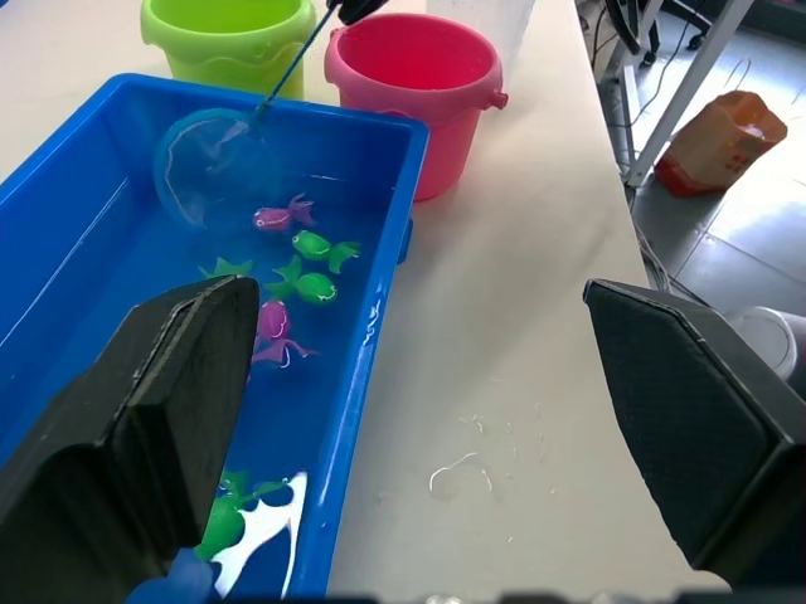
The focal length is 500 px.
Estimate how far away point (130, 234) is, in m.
0.269
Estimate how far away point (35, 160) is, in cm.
22.4
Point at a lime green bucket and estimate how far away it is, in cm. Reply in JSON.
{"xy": [239, 44], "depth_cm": 27.7}
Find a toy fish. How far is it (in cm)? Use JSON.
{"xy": [315, 248], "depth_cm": 25.5}
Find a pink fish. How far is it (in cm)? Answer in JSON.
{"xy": [270, 219], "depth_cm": 26.7}
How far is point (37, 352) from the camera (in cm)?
22.0
